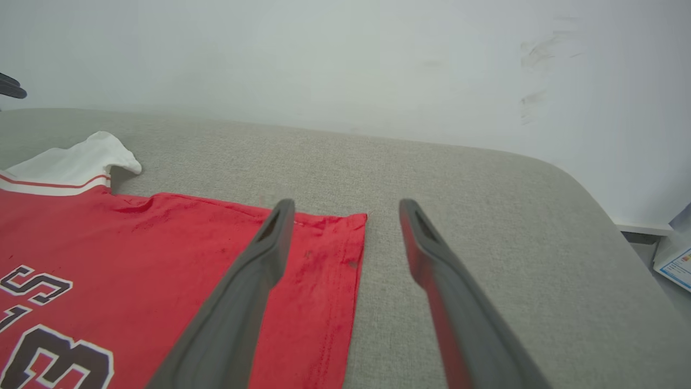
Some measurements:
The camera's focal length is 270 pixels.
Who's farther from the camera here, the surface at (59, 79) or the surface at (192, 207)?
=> The surface at (59, 79).
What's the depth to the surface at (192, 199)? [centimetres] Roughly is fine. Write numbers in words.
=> Twenty-seven centimetres.
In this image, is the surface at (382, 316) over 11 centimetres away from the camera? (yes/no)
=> Yes.
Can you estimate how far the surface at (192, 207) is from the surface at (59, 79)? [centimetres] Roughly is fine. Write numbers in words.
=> Seventy-eight centimetres.
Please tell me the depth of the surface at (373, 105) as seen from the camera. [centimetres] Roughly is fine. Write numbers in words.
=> Fifty-seven centimetres.
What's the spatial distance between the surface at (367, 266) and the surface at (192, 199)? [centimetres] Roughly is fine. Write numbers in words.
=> Nineteen centimetres.
